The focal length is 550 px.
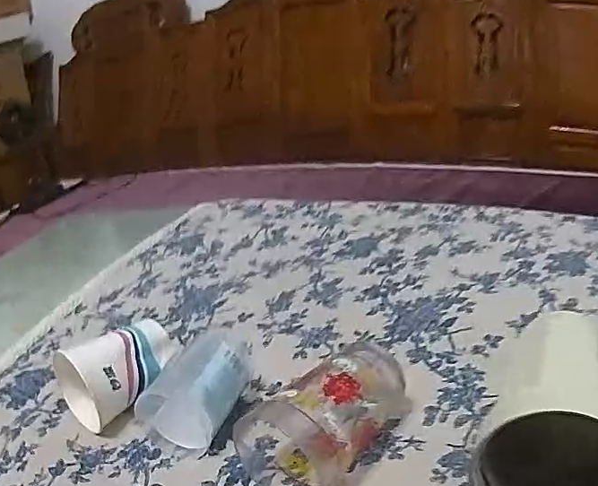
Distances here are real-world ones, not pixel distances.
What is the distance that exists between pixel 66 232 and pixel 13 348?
0.42 meters

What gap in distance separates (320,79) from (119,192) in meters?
0.65

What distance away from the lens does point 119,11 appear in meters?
1.73

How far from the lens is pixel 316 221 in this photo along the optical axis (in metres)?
0.73

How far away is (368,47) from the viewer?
1.38 m

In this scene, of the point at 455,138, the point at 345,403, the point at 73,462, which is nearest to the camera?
the point at 345,403

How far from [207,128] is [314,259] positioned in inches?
44.78

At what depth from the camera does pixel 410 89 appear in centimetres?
134.9

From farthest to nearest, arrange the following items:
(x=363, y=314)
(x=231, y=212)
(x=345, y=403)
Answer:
(x=231, y=212), (x=363, y=314), (x=345, y=403)

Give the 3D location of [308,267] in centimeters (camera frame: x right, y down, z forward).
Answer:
(1.1, 2.7, 60.1)

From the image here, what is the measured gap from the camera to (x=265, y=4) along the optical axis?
149.6cm

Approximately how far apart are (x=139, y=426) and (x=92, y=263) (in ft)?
1.37

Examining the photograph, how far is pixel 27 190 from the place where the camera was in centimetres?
182.8

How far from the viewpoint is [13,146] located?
179.4 centimetres

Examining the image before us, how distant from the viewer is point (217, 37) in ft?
5.21

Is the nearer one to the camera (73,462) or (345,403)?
(345,403)

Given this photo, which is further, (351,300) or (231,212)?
(231,212)

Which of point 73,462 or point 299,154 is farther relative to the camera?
point 299,154

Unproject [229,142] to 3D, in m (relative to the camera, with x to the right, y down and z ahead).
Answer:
(-0.209, -0.305, 1.627)

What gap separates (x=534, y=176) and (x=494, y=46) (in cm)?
35.4

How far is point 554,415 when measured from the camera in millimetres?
215

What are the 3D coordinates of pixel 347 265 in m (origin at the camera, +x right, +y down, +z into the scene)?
(0.052, 0.024, 0.592)

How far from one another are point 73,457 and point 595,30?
1.31 metres
